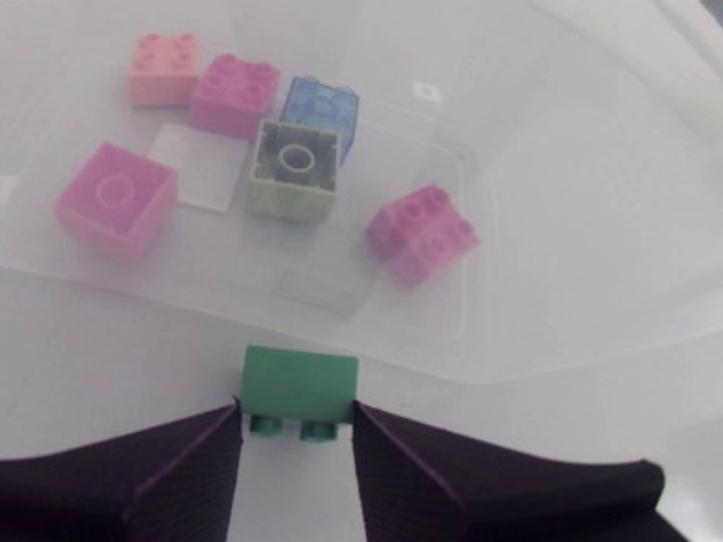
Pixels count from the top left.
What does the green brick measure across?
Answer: 1.9 cm.
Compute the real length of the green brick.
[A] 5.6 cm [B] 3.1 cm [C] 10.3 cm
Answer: [B] 3.1 cm
